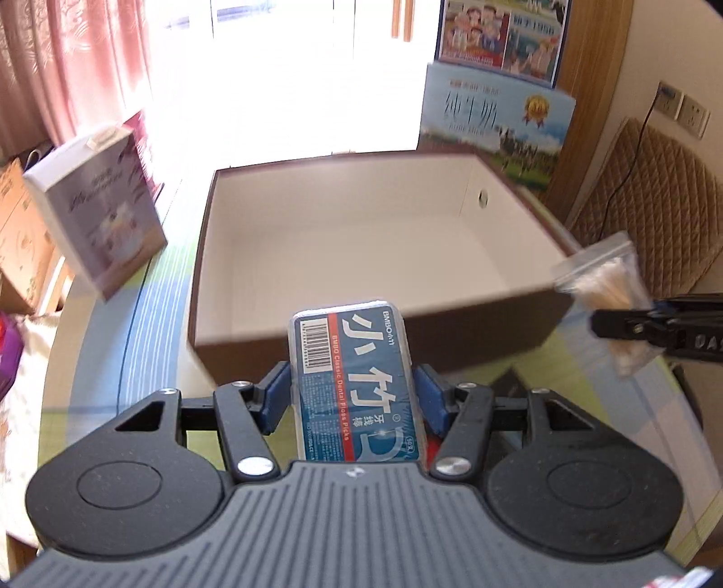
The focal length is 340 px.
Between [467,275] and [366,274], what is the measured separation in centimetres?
12.9

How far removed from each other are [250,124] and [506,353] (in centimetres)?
146.7

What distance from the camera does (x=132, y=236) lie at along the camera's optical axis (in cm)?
37.1

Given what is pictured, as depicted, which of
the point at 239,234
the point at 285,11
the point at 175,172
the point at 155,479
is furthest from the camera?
the point at 285,11

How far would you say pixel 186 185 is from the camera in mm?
545

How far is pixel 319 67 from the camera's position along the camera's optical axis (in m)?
1.360

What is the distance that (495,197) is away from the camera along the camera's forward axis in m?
0.400

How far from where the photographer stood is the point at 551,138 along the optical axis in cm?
49.6

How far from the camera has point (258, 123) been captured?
1.365m

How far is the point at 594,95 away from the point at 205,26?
1489 mm

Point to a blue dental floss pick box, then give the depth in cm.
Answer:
(355, 380), 13.7 cm

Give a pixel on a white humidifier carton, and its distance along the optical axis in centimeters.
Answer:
(97, 213), 30.5 centimeters

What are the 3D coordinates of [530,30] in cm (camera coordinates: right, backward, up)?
(29.9, -39.0, 43.9)

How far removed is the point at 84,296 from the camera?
14.27 inches

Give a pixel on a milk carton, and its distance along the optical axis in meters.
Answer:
(493, 122), 0.509 meters

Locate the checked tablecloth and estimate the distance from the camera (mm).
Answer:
(127, 344), 326 mm

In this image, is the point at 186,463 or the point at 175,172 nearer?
the point at 186,463

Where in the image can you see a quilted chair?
(651, 208)

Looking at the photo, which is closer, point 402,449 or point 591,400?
point 402,449

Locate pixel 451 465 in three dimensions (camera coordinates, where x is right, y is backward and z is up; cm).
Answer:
(2.0, -6.0, -3.6)

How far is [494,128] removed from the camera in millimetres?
517

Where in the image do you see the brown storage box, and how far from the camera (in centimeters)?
(452, 337), 26.3 centimeters

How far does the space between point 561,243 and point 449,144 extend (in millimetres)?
345
